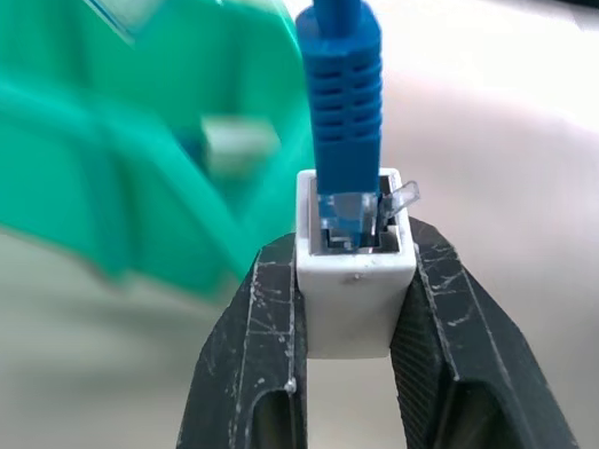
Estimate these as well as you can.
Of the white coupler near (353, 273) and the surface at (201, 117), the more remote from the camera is the surface at (201, 117).
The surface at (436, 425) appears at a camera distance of 2.5 inches.
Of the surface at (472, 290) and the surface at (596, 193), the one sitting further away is the surface at (596, 193).
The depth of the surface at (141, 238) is 6.0 inches.
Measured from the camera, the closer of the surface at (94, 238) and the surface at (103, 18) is the surface at (94, 238).
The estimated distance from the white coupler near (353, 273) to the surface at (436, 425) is 0.9 inches.
